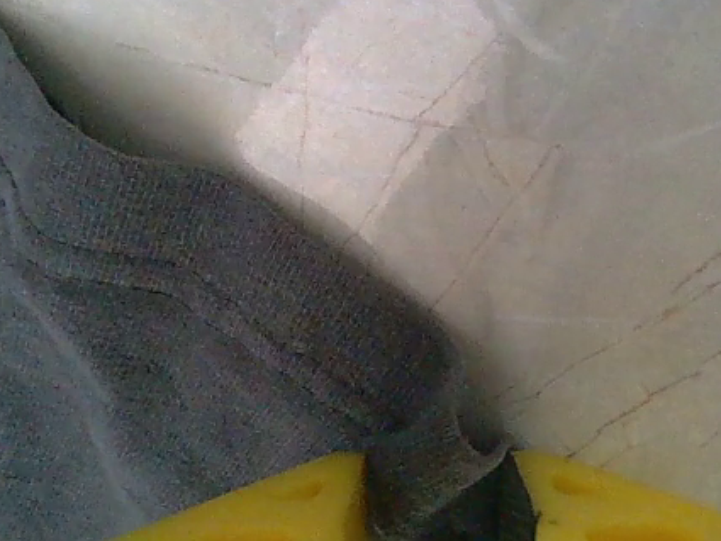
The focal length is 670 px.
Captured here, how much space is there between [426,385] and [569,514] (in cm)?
2.4

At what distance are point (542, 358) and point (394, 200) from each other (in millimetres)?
27

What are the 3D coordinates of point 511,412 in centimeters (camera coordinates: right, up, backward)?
(2.0, -1.9, -8.9)

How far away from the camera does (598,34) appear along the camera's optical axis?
2.44 inches

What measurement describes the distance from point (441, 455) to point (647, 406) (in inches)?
1.03

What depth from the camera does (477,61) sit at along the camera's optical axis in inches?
2.68

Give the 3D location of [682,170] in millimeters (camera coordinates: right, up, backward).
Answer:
(33, 10, -65)

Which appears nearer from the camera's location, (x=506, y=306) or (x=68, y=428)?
(x=506, y=306)

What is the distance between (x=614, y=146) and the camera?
6.7 centimetres

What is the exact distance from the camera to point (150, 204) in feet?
0.291

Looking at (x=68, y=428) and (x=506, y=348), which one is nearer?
(x=506, y=348)

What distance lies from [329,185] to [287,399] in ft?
0.100

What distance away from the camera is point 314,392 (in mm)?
91

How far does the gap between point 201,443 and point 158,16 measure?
6.1 cm

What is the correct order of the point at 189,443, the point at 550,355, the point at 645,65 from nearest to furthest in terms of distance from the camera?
1. the point at 645,65
2. the point at 550,355
3. the point at 189,443

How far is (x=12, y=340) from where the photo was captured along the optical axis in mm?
114

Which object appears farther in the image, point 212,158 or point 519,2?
point 212,158

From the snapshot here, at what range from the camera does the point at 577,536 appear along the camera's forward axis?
0.218 ft

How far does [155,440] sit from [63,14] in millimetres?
61

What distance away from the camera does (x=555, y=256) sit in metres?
0.075

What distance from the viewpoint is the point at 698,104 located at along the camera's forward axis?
0.201 feet

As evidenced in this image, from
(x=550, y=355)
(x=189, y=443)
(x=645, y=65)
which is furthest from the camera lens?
(x=189, y=443)

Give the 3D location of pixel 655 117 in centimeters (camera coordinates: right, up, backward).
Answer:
(3.0, 1.5, -6.4)
